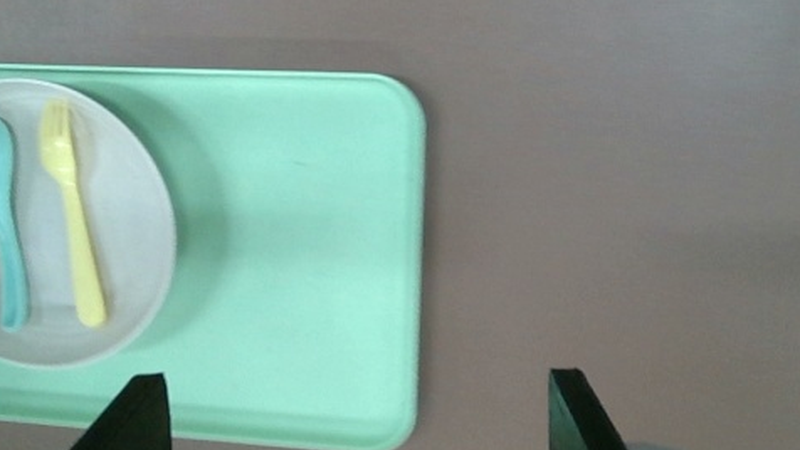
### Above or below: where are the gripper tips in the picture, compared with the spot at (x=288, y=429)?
Above

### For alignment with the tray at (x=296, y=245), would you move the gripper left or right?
left

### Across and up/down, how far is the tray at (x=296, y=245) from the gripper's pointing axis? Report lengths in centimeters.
5.9 to the left / 4.0 down

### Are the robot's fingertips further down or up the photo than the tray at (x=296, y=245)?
Down

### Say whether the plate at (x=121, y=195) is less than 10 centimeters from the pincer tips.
No

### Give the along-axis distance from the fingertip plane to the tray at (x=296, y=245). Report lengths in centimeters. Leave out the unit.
27.9

